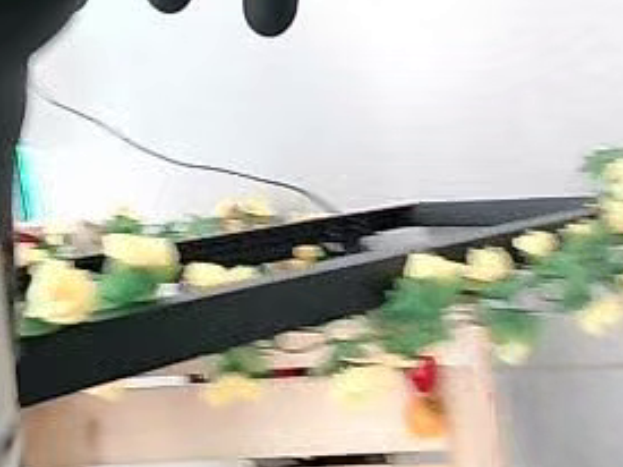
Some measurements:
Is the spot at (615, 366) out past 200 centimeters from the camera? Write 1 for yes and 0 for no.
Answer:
0
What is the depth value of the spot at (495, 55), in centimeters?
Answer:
91.3 centimeters
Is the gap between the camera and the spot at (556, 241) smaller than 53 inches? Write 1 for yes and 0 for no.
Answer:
1
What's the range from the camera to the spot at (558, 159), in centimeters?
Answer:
87.2 centimeters
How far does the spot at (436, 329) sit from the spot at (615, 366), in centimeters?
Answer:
41.4 centimeters
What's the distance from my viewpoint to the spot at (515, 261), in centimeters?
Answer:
58.2 centimeters
